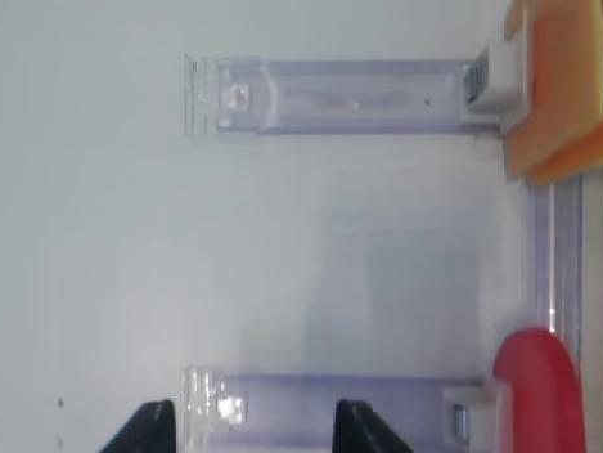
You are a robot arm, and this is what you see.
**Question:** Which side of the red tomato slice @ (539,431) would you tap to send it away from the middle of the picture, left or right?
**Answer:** left

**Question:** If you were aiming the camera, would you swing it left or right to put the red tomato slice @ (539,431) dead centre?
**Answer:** right

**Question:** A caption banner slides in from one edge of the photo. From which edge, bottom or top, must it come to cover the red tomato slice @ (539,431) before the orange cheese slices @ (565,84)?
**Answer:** bottom

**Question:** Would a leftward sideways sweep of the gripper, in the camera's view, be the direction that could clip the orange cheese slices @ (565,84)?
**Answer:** no

